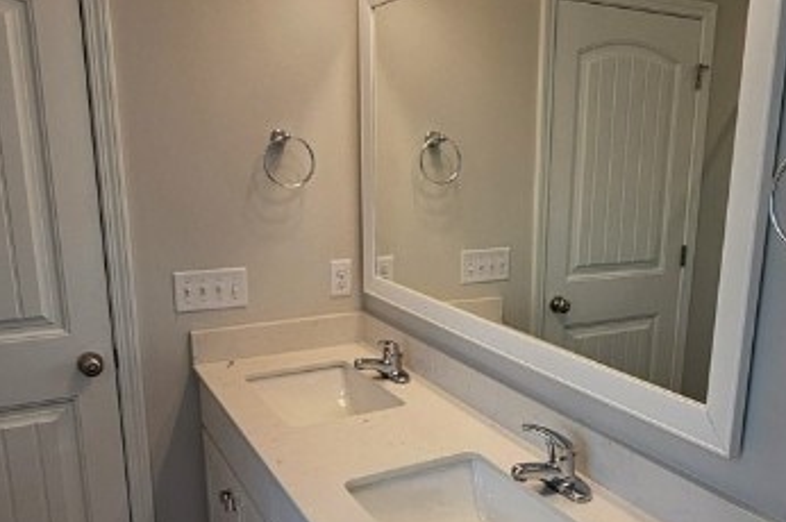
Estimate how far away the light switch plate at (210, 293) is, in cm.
207.7
